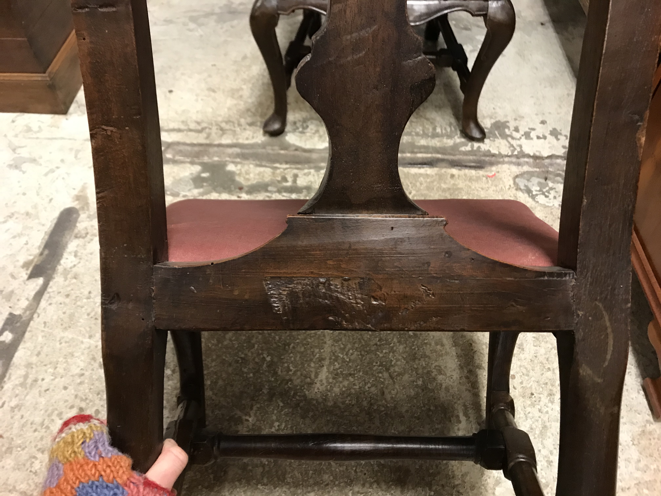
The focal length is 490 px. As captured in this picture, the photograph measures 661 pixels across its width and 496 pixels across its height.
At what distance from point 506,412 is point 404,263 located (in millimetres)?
562

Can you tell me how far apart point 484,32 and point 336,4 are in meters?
2.14

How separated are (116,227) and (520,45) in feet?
7.23

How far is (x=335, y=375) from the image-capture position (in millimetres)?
1154

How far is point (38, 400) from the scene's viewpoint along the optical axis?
1.11 m

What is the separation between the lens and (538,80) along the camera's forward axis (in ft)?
6.69

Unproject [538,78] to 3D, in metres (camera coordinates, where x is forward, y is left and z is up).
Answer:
(2.05, -0.87, 0.70)

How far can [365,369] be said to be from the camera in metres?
1.17

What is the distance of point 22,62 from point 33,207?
652 millimetres

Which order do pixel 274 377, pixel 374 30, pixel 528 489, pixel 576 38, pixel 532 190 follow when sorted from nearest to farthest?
pixel 374 30
pixel 528 489
pixel 274 377
pixel 532 190
pixel 576 38

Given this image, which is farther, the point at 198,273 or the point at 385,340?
the point at 385,340

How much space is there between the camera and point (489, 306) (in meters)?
0.53

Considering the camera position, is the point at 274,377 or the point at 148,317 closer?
the point at 148,317

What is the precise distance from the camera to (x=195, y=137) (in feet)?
5.83

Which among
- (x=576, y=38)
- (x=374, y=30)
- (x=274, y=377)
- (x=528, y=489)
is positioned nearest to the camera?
(x=374, y=30)

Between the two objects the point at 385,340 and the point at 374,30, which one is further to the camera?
the point at 385,340

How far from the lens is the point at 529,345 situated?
4.04 ft

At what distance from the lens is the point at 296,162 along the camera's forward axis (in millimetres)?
1725

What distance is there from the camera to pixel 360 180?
1.69ft

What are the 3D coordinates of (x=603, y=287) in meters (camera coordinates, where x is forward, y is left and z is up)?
(0.52, -0.29, -0.04)

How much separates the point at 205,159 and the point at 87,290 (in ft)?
2.03

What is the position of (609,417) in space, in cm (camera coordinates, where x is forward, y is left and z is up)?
(54, -31, -19)

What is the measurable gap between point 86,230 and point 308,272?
1.17 metres
